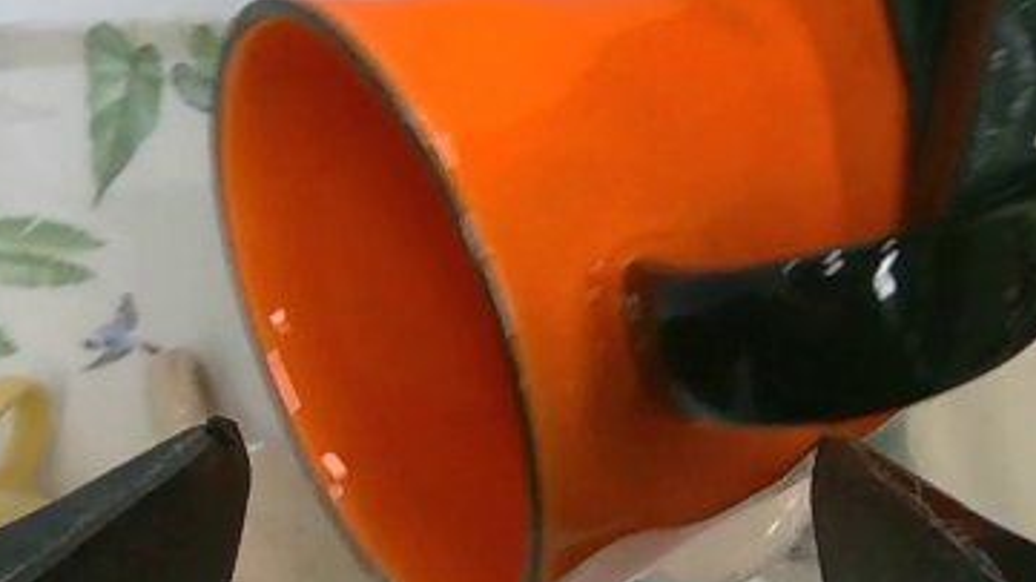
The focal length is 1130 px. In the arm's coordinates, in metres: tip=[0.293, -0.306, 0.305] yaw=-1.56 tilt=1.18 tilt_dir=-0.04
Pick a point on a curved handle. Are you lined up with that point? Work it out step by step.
Curved handle: pixel (830, 336)
Spot straight below the gripper: (521, 457)
Gap right in the picture ≈ 0.021 m
Gap up in the picture ≈ 0.000 m
Picture right, in the arm's axes = (cos(yaw), sin(yaw)) = (cos(-1.56), sin(-1.56)) = (0.011, -1.000)
Picture up, in the arm's axes = (-sin(yaw), cos(yaw)) = (1.000, 0.011)
Move = gap right × picture right + gap up × picture up = 0.021 × (0.011, -1.000) + 0.000 × (1.000, 0.011) = (0.000, -0.021) m
New position = tip + move = (0.293, -0.306) + (0.000, -0.021) = (0.293, -0.327) m
Length of the move = √(0.000² + (-0.021)²) = 0.021 m
Lined up (within 0.02 m)? 0.021 ≥ 0.02, so no
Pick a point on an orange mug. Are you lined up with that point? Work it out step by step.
Orange mug: pixel (472, 159)
Spot straight below the gripper: (521, 457)
Gap right in the picture ≈ -0.009 m
Gap up in the picture ≈ 0.020 m
Picture right, in the arm's axes = (cos(yaw), sin(yaw)) = (cos(-1.56), sin(-1.56)) = (0.011, -1.000)
Picture up, in the arm's axes = (-sin(yaw), cos(yaw)) = (1.000, 0.011)
Move = gap right × picture right + gap up × picture up = -0.009 × (0.011, -1.000) + 0.020 × (1.000, 0.011) = (0.020, 0.009) m
New position = tip + move = (0.293, -0.306) + (0.020, 0.009) = (0.313, -0.297) m
Length of the move = √(0.020² + 0.009²) = 0.022 m
Lined up (within 0.02 m)? 0.022 ≥ 0.02, so no
